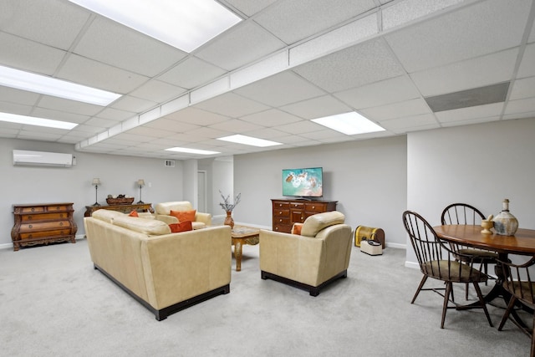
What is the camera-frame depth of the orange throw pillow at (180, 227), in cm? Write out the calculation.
Opposite edges: (170, 229), (192, 225)
Actual span across the view ≈ 26.5 cm
Span in pixels = sqrt((192 - 170)^2 + (229 - 225)^2) = 22 px
Focal length ≈ 260 px
Distance = focal length * actual span / span in pixels = 260 * 26.5 / 22 = 313.2 cm
